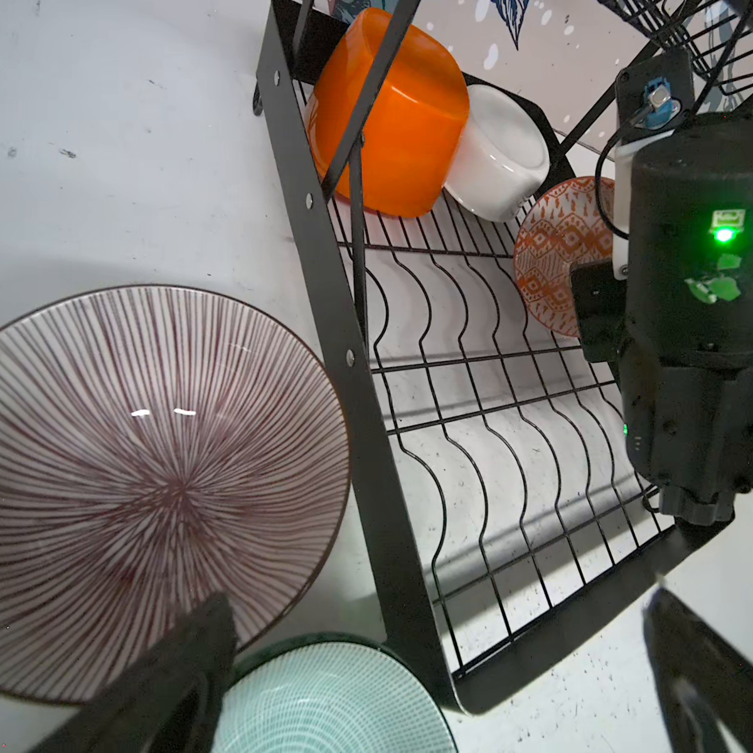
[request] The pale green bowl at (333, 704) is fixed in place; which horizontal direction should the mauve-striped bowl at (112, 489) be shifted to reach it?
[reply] right
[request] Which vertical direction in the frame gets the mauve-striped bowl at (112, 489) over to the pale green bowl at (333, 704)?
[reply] down
